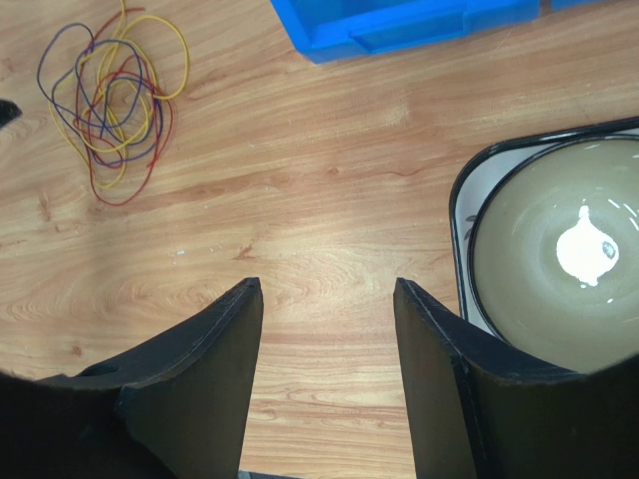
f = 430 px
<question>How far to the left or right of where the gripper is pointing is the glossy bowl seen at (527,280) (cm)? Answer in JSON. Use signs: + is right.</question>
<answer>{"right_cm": 12.6}</answer>
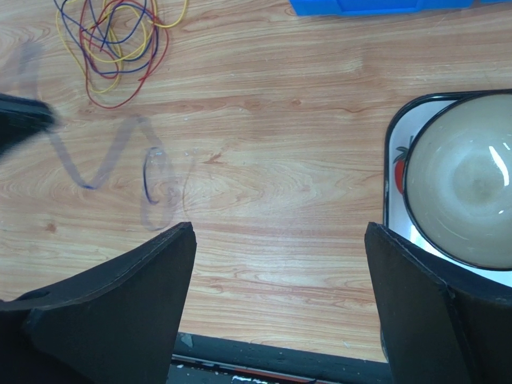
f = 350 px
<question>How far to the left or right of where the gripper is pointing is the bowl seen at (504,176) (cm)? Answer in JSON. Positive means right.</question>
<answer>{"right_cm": 18.8}</answer>
